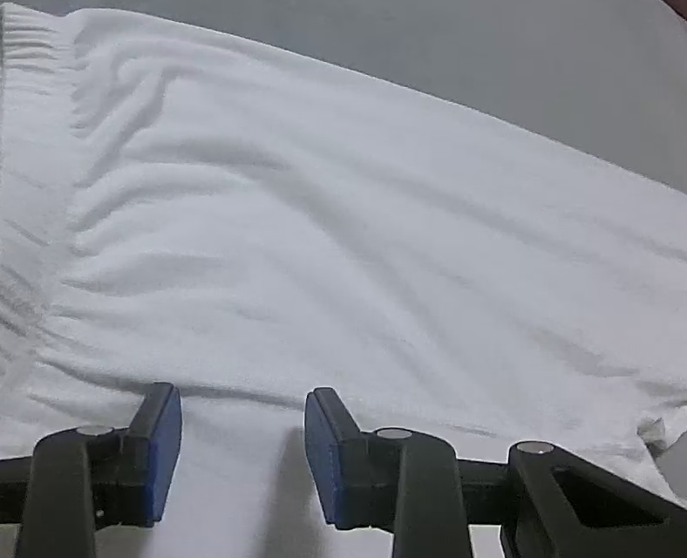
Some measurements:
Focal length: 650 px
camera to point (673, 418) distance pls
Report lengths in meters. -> I'd estimate 0.271 m.
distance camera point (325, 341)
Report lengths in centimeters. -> The camera is 19.5 cm from point (325, 341).
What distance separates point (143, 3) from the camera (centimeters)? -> Looks like 24.1 cm.
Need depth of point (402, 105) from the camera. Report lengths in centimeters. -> About 28.1 cm from the camera.
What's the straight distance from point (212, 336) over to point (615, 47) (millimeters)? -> Approximately 479 mm.
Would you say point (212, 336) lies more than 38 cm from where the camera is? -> no
